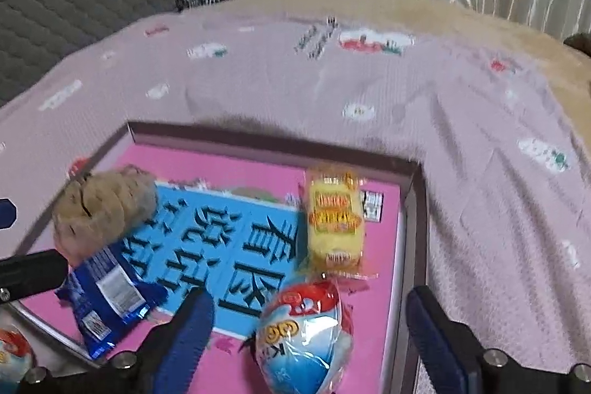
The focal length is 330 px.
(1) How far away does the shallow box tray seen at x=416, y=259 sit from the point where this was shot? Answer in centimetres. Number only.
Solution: 22.3
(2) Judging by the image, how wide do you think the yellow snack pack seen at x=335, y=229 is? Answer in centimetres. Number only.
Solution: 4.0
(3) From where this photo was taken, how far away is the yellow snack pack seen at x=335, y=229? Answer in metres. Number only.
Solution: 0.226
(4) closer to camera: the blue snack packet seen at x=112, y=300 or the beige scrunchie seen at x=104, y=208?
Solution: blue snack packet
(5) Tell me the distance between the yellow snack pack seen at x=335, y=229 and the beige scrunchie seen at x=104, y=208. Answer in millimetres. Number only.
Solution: 175
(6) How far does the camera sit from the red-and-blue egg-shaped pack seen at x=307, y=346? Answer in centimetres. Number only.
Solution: 14.3
